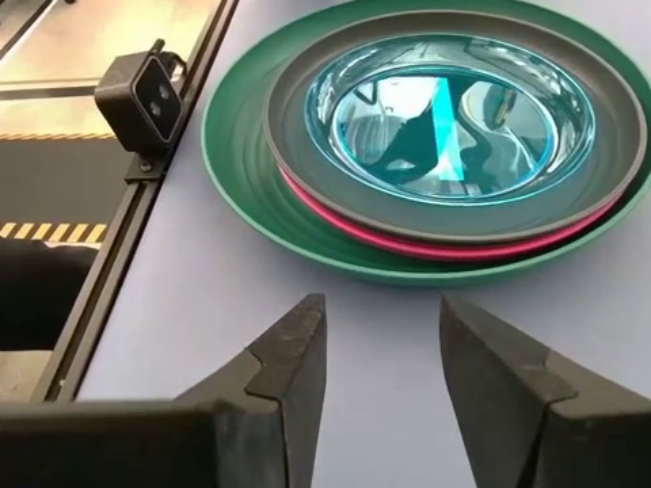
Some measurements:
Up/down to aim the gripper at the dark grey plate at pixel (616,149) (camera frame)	up
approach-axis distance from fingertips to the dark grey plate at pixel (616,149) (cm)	12.9
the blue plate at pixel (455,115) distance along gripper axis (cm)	17.7
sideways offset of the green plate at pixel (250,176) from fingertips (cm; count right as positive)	-6.4
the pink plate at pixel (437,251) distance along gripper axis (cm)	8.3
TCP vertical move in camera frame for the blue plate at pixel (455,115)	up
